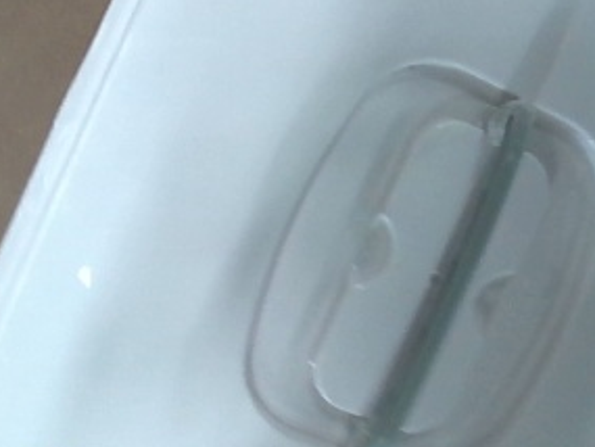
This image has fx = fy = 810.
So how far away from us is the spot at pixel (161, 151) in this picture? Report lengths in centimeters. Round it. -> Roughly 23cm.
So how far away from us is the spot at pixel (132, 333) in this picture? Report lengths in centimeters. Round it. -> Roughly 24cm.
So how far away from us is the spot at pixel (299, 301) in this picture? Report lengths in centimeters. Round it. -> Roughly 25cm.
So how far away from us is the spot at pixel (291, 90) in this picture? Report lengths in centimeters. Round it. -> Roughly 24cm.
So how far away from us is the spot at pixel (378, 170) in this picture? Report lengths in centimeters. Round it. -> Roughly 25cm.
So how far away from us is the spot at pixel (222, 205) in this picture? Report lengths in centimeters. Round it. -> Roughly 24cm.
